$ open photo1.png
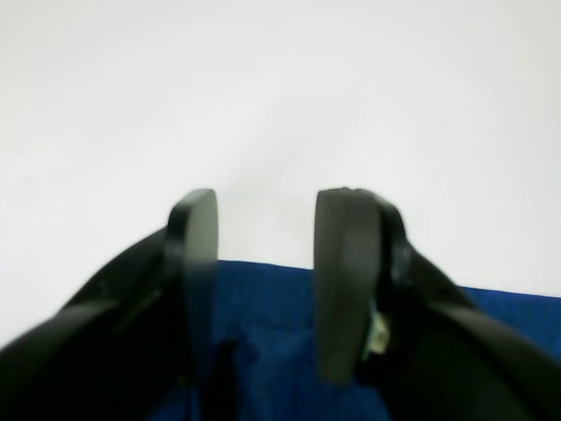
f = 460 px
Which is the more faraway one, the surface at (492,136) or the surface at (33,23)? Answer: the surface at (492,136)
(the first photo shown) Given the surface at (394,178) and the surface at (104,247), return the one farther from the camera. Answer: the surface at (394,178)
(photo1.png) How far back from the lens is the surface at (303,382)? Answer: 16.9 cm
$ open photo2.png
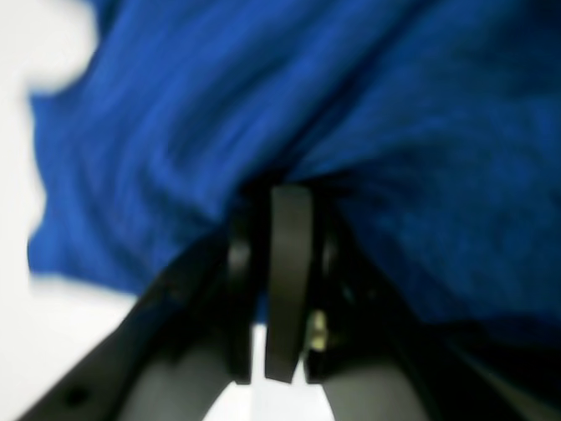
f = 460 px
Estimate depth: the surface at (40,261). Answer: 16.1 cm
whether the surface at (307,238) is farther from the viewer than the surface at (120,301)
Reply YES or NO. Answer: NO
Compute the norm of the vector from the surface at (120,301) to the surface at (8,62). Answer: 9.6 cm
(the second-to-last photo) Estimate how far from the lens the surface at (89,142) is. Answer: 17.9 cm
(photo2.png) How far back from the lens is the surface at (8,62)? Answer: 16.6 cm
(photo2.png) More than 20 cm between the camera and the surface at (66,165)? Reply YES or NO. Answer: NO
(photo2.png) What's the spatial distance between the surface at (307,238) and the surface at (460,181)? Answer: 4.1 cm
